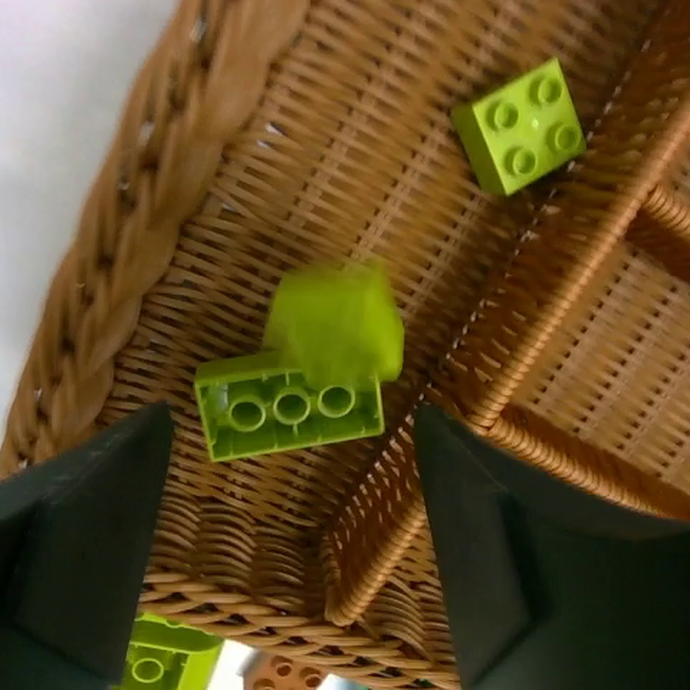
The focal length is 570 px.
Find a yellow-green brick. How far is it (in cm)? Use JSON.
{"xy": [519, 132], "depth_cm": 18.5}
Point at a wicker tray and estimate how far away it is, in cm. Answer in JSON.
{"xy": [538, 334], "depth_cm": 17.0}
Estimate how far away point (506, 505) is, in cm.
8.2
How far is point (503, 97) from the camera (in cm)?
18.0
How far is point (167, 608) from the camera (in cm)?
18.2
